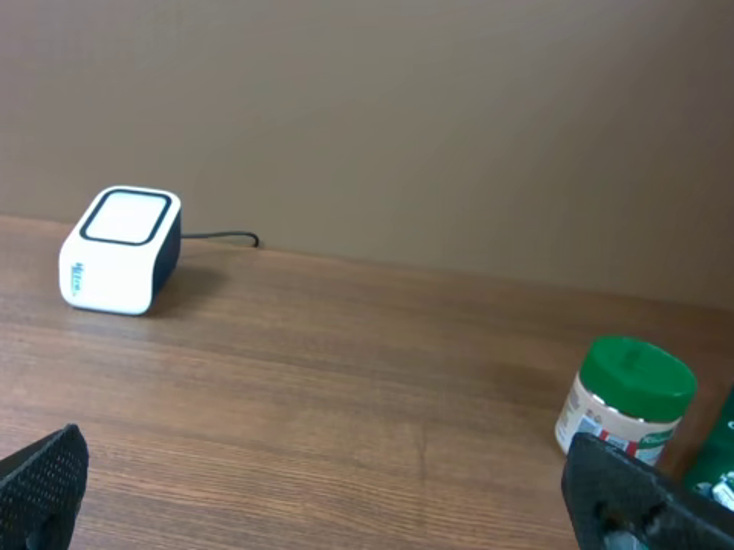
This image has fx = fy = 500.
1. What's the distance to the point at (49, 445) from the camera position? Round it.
8 centimetres, roughly.
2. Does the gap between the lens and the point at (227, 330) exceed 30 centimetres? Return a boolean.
true
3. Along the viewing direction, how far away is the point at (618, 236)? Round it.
It's 62 centimetres away.
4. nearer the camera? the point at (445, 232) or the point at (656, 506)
Looks like the point at (656, 506).
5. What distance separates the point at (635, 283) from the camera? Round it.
About 65 centimetres from the camera.
